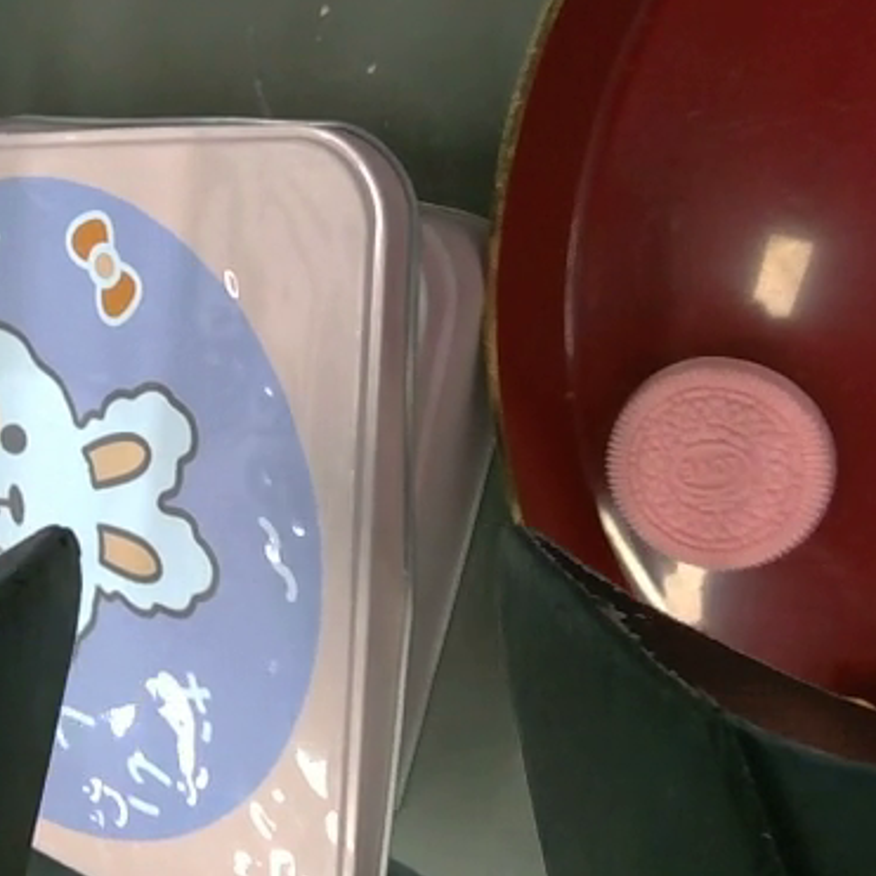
So if I just push forward from here, do I pass within 4.3 cm of the red plate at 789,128?
A. Yes
B. No
B.
does the gripper's pointing line pass within 2.1 cm of the lid at 128,336
A. No
B. Yes
A.
What side-to-side motion aligns the claw with the pink round cookie?
A. 9.0 cm to the left
B. 9.0 cm to the right
B.
how far till the fingertips are even with the lid at 128,336
A. 4.3 cm
B. 6.1 cm
B.
